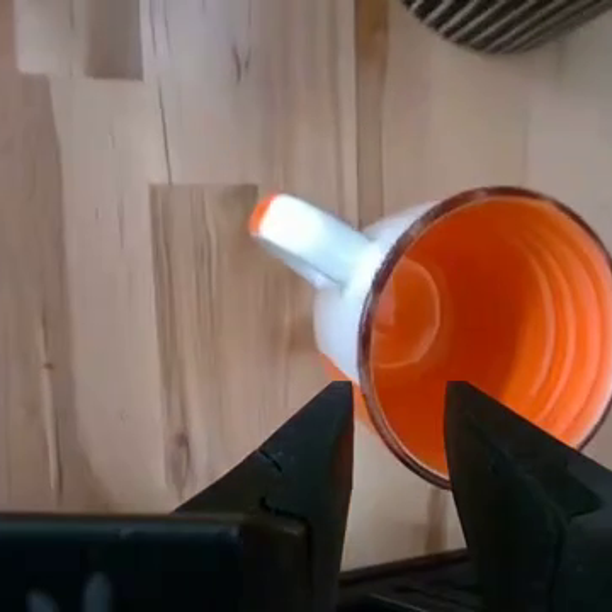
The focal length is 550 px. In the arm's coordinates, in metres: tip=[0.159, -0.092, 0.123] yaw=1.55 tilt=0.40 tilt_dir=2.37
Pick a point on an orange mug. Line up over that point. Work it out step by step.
Orange mug: at (425, 291)
Where the gripper would land: (292, 337)
Offset right in the picture ≈ 0.055 m
Offset up in the picture ≈ 0.020 m
Picture right, in the arm's axes = (cos(yaw), sin(yaw)) = (cos(1.55), sin(1.55)) = (0.021, 1.000)
Picture up, in the arm's axes = (-sin(yaw), cos(yaw)) = (-1.000, 0.021)
Move = offset right × picture right + offset up × picture up = 0.055 × (0.021, 1.000) + 0.020 × (-1.000, 0.021) = (-0.019, 0.055) m
New position = tip + move = (0.159, -0.092) + (-0.019, 0.055) = (0.140, -0.037) m
Distance to move = √((-0.019)² + 0.055²) = 0.058 m
Already lined up (within 0.02 m)? 0.058 ≥ 0.02, so no
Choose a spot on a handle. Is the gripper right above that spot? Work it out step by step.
Handle: at (296, 230)
Where the gripper would land: (292, 337)
Offset right in the picture ≈ -0.013 m
Offset up in the picture ≈ 0.040 m
Picture right, in the arm's axes = (cos(yaw), sin(yaw)) = (cos(1.55), sin(1.55)) = (0.021, 1.000)
Picture up, in the arm's axes = (-sin(yaw), cos(yaw)) = (-1.000, 0.021)
Move = offset right × picture right + offset up × picture up = -0.013 × (0.021, 1.000) + 0.040 × (-1.000, 0.021) = (-0.040, -0.012) m
New position = tip + move = (0.159, -0.092) + (-0.040, -0.012) = (0.119, -0.104) m
Distance to move = √((-0.040)² + (-0.012)²) = 0.042 m
Lined up (within 0.02 m)? 0.042 ≥ 0.02, so no
